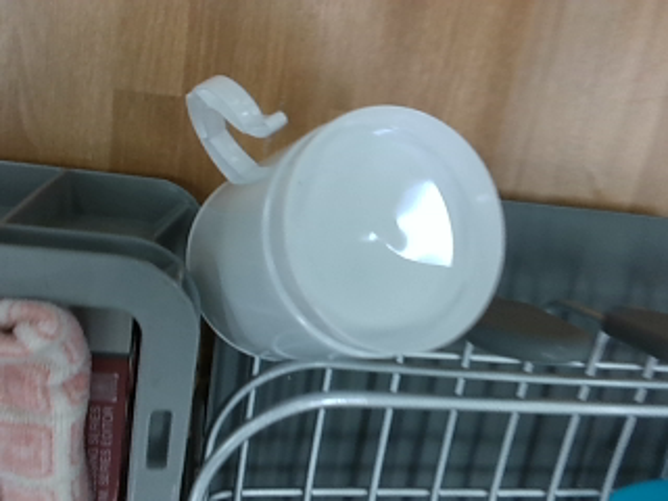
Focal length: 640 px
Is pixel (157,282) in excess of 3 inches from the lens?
yes
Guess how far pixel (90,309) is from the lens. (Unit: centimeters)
20.9 centimeters
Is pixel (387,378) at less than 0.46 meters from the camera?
yes
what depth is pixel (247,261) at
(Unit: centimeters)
17.4 centimeters
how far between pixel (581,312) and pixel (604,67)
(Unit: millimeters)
123 millimeters
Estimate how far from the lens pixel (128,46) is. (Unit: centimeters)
26.3 centimeters
